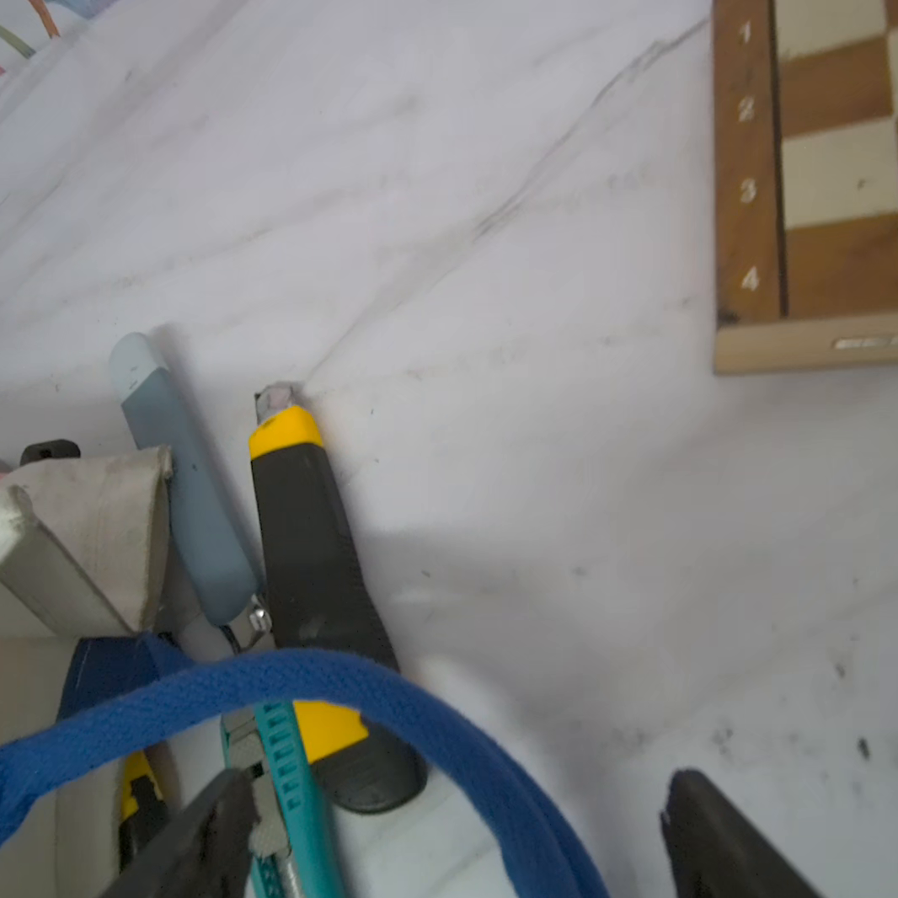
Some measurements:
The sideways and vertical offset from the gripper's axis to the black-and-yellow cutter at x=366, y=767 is 29 millimetres left and 64 millimetres down.
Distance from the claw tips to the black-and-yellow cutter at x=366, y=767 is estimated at 91 millimetres.
